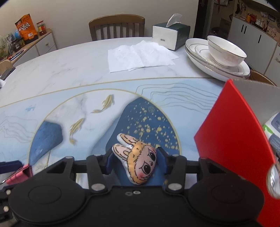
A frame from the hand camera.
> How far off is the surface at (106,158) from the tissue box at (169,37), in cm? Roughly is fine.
39 centimeters.
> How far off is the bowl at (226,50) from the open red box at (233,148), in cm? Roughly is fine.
23 centimeters.
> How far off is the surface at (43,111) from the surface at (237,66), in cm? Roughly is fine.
49 centimeters.
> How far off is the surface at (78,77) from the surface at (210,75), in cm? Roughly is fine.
32 centimeters.
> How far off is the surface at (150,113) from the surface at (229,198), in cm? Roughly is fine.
18 centimeters.
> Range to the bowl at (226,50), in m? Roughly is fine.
0.21 meters.
